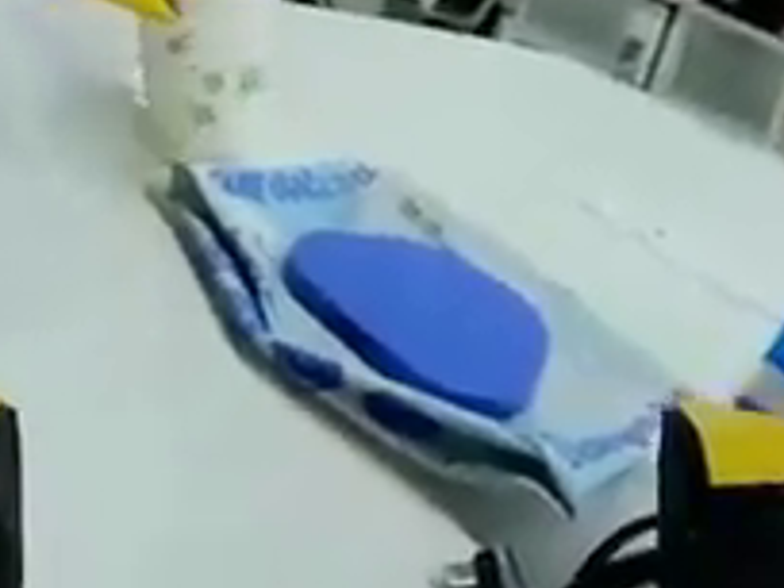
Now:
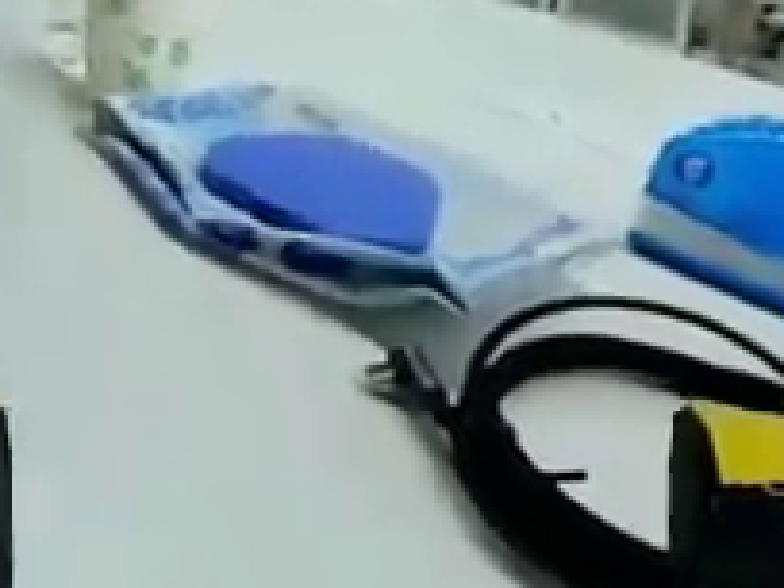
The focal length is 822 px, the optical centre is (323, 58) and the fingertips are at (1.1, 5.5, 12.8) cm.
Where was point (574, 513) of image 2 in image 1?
out of view
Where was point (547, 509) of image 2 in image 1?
out of view
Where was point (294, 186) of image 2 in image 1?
[388, 310]
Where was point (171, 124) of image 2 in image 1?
[256, 205]
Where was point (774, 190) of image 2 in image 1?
out of view
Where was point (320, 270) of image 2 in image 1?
[407, 429]
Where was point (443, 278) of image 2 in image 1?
[551, 469]
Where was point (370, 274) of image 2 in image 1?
[468, 448]
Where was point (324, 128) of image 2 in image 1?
[426, 234]
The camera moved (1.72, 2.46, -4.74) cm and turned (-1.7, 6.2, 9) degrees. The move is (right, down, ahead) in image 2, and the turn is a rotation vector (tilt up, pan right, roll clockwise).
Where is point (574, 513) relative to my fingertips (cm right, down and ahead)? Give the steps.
Match in image 1: out of view, so can't triangulate
Depth ≈ 15.9 cm
Right of the camera ≈ 5.7 cm
Down from the camera ≈ 10.3 cm
Offset = (right, down, depth) - fingertips = (5.7, 10.3, 15.9) - (1.1, 5.5, 12.8) = (4.6, 4.8, 3.1) cm
Between the fingers? no
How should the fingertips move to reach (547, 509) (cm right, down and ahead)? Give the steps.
Match in image 1: out of view, so can't triangulate
Depth ≈ 16.1 cm
Right of the camera ≈ 5.1 cm
Down from the camera ≈ 10.2 cm
Offset = (right, down, depth) - fingertips = (5.1, 10.2, 16.1) - (1.1, 5.5, 12.8) = (4.0, 4.7, 3.3) cm
Between the fingers? no
